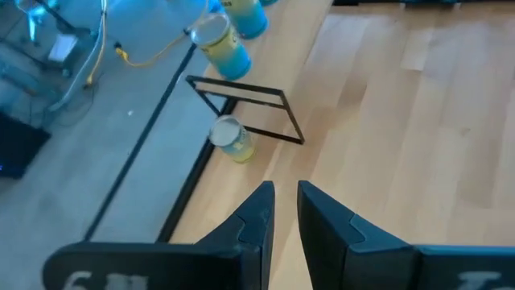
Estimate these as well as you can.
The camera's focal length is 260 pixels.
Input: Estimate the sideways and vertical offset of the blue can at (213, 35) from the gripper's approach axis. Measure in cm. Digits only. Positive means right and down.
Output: -8.5, -8.2
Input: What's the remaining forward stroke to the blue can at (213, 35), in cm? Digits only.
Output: 35.3
